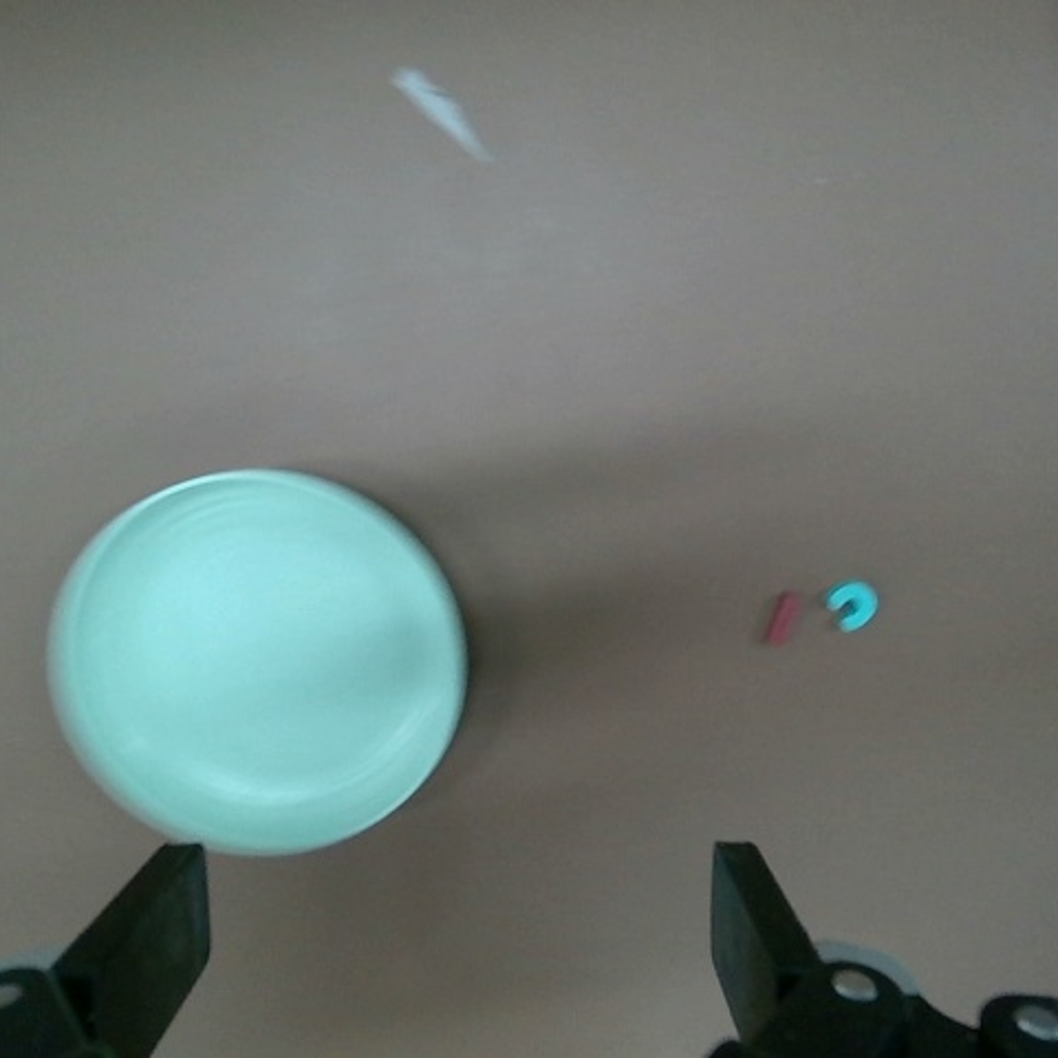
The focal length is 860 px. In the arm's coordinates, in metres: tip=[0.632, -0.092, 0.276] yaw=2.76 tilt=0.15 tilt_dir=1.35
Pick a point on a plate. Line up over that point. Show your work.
Plate: pixel (256, 633)
Spot straight below the gripper: (482, 534)
Offset right in the image ≈ -0.118 m
Offset up in the image ≈ -0.047 m
Image right, in the arm's axes = (cos(yaw), sin(yaw)) = (cos(2.76), sin(2.76)) = (-0.928, 0.372)
Image up, in the arm's axes = (-sin(yaw), cos(yaw)) = (-0.372, -0.928)
Move = offset right × image right + offset up × image up = -0.118 × (-0.928, 0.372) + (-0.047) × (-0.372, -0.928) = (0.127, 0.000) m
Goal = tip + move = (0.632, -0.092) + (0.127, 0.000) = (0.759, -0.092) m
Length of the move = √(0.127² + 0.000²) = 0.127 m
Lined up already (within 0.02 m)? 0.127 ≥ 0.02, so no
